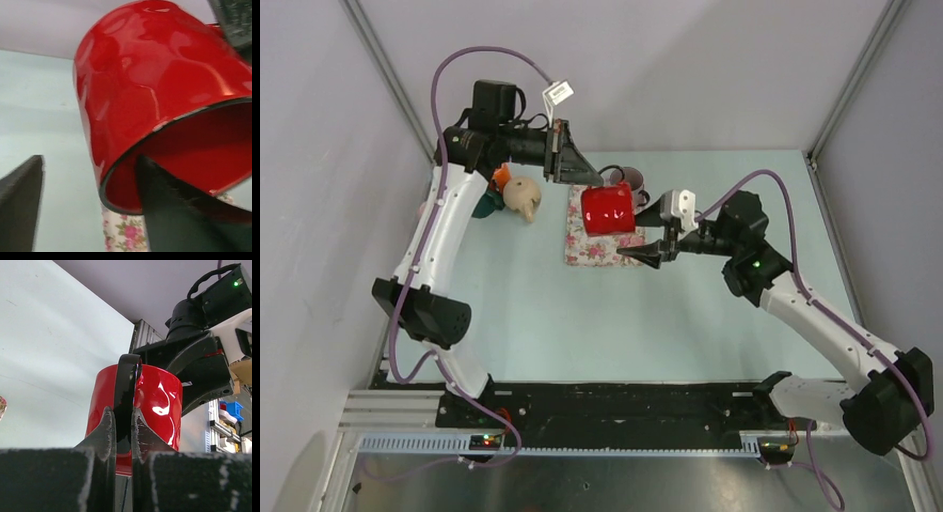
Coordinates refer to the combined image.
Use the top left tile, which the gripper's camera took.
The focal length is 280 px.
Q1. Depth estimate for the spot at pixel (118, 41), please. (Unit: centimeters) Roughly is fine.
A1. 13

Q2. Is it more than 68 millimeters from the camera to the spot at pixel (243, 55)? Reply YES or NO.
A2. YES

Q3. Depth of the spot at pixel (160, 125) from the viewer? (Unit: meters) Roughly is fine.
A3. 0.09

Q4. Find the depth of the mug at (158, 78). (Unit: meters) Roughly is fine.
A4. 0.11

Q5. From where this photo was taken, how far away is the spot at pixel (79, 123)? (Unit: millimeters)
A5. 599

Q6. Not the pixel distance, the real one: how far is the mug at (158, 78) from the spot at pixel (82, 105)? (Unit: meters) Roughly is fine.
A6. 0.04

